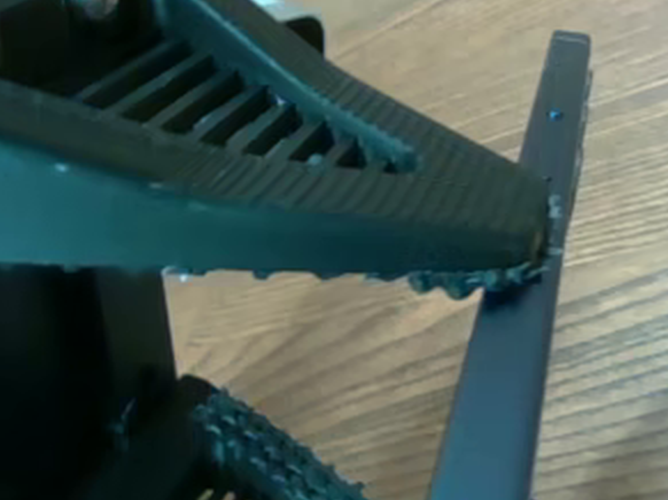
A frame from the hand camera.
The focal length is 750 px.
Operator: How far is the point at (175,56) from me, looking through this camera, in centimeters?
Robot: 10.0 centimeters
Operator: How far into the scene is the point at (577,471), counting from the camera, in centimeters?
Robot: 26.4 centimeters
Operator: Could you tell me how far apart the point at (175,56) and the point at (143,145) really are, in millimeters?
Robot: 30 millimeters
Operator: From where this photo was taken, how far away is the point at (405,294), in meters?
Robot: 0.365 meters
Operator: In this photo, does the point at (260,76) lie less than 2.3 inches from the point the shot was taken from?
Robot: no
